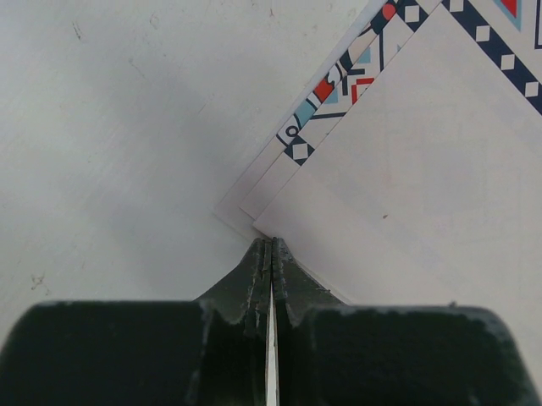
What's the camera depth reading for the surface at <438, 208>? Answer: 6.3 in
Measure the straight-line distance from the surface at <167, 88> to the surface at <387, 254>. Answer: 4.9 in
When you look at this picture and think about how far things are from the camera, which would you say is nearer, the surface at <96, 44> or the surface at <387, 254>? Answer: The surface at <96, 44>
